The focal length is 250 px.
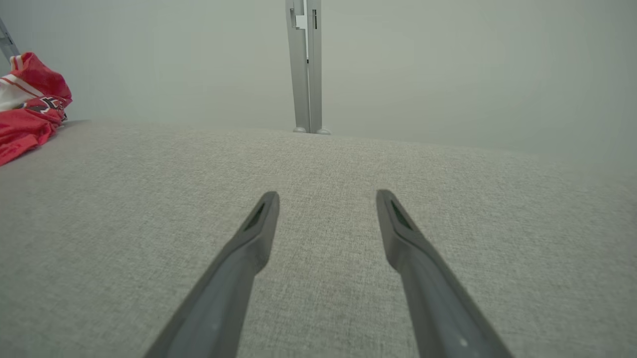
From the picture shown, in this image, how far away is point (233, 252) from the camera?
75 mm

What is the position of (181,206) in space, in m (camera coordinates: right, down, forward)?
(-0.107, 0.023, 0.194)

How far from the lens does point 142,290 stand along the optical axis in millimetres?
136

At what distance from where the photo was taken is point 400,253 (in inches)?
3.25

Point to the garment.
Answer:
[27, 112]

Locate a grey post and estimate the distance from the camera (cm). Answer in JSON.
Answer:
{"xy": [301, 64], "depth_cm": 57.0}

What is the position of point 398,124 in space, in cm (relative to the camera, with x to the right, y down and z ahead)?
(19.5, -12.8, 59.0)

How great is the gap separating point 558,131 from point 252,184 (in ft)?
2.159

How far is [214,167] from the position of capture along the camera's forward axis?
242mm

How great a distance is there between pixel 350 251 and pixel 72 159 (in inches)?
12.75

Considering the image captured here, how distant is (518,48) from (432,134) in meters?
0.224

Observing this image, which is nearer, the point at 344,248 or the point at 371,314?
the point at 371,314

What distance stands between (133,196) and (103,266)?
0.245 feet

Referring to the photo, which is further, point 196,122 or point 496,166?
point 196,122

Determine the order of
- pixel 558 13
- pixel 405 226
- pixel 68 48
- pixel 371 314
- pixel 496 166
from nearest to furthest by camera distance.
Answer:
pixel 405 226
pixel 371 314
pixel 496 166
pixel 558 13
pixel 68 48

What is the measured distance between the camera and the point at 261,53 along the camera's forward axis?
1.908ft

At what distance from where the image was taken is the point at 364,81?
1.828ft

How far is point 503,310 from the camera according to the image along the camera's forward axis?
0.123 metres

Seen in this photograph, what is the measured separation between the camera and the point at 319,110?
623 millimetres
